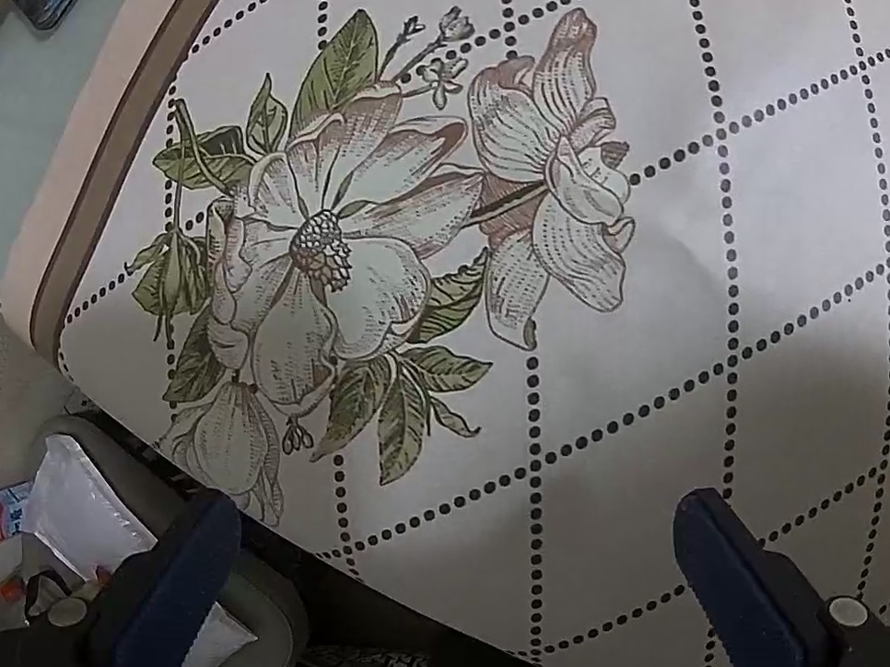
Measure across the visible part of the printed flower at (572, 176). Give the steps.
True size ≈ 3.7 cm
Opposite edges: (486, 184), (620, 172)
Apparent size = √((620 - 486)² + (184 - 172)²) = 135 px
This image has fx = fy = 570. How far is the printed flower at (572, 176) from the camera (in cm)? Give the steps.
Distance = focal length × true size / apparent size = 570 × 3.7 / 135 = 15.6 cm
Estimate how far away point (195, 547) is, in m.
0.088
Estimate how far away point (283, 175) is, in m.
0.161
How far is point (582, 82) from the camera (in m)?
0.146
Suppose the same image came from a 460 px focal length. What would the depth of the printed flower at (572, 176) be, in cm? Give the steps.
Distance = focal length × true size / apparent size = 460 × 3.7 / 135 = 12.6 cm
